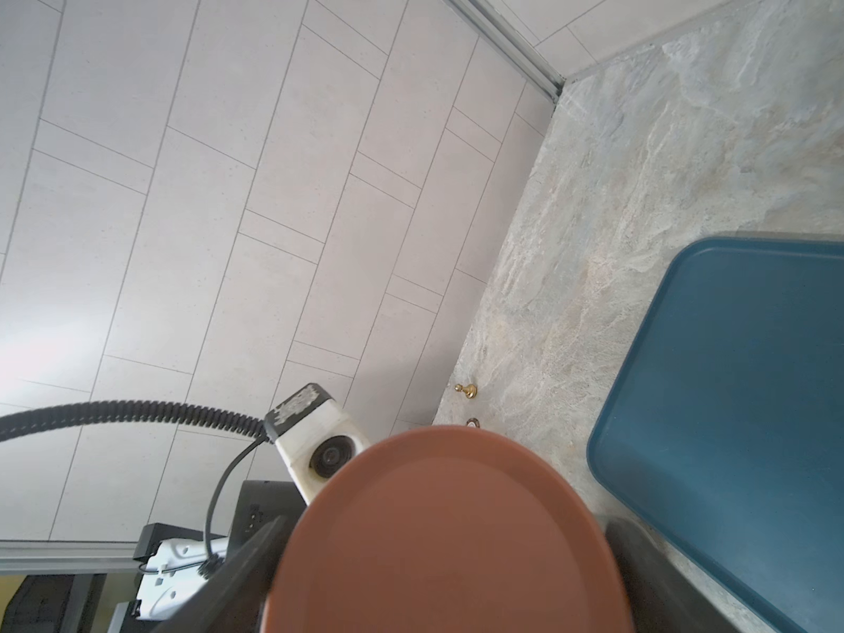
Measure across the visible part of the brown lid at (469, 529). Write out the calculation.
Physical span ≈ 7.1 cm
Edges: (295, 529), (600, 529)
Span in the image = 600 - 295 = 305 px
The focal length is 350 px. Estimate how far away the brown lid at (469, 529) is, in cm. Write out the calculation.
Depth = focal length · physical span / span in the image = 350 · 7.1 / 305 = 8.1 cm
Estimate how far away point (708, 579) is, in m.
0.305
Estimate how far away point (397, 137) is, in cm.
63.6
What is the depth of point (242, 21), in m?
0.512
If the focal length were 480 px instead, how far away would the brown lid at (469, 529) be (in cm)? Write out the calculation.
Depth = focal length · physical span / span in the image = 480 · 7.1 / 305 = 11.2 cm
